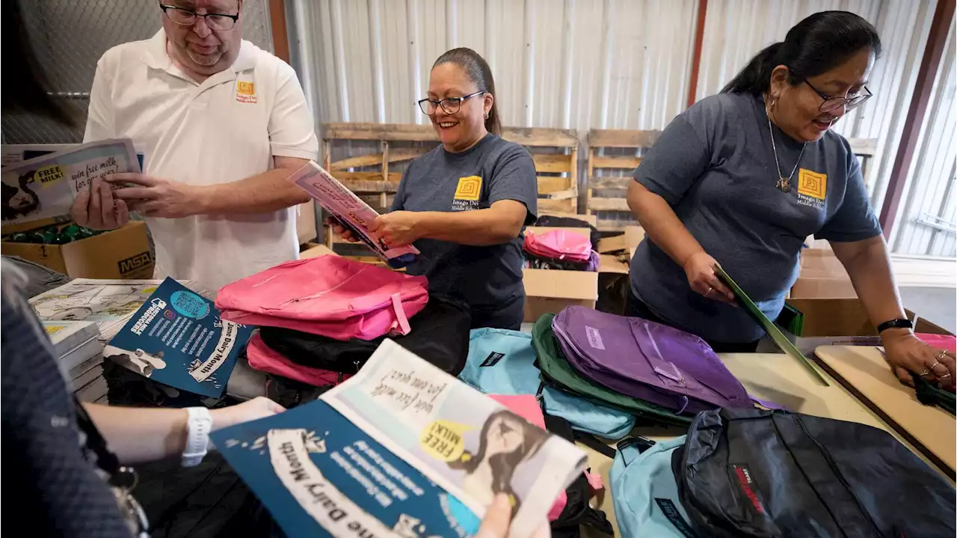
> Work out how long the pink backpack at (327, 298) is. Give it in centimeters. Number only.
39.1
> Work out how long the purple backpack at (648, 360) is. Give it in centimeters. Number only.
40.6
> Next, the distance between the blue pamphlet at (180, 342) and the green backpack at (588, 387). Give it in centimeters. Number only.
76.6
